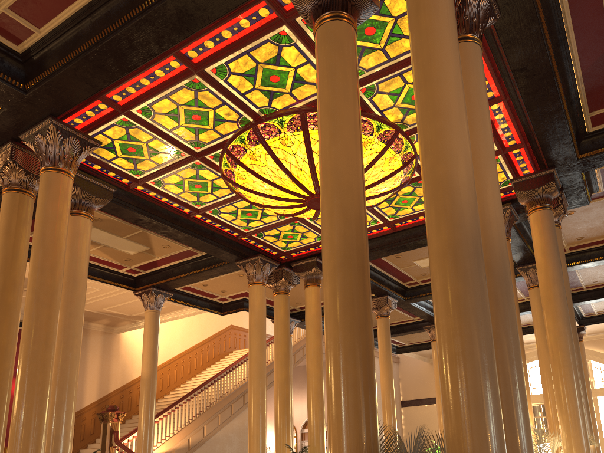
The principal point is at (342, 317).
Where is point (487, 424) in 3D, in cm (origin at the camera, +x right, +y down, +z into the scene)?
(84, 61, 293)

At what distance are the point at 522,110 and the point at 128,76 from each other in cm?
483

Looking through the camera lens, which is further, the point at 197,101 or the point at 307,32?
the point at 197,101

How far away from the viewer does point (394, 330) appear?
18353 millimetres

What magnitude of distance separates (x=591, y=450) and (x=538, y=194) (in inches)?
155

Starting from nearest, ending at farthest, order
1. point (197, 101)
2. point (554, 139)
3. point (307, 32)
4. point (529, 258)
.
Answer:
1. point (307, 32)
2. point (197, 101)
3. point (554, 139)
4. point (529, 258)

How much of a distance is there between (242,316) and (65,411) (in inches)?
640

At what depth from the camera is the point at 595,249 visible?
11.9 metres

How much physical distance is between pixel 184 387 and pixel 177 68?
1436 centimetres

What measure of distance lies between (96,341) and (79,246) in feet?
33.8

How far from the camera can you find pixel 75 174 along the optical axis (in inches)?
251

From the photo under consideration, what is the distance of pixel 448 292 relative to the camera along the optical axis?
125 inches

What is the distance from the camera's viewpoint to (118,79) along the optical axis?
5.45 meters

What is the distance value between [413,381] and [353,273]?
23.6 m

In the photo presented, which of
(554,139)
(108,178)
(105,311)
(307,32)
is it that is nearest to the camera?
(307,32)

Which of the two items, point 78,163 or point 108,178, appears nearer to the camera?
point 78,163

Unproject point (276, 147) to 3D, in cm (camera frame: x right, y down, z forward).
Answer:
(-90, -225, 679)

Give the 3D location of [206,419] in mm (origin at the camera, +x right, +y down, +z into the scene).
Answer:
(-3857, 2912, 14670)

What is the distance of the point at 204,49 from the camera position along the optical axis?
548 centimetres

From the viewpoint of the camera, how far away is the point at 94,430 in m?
15.8

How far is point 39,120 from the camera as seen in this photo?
6.01 metres

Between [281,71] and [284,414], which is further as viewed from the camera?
[284,414]

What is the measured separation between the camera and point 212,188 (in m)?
8.31
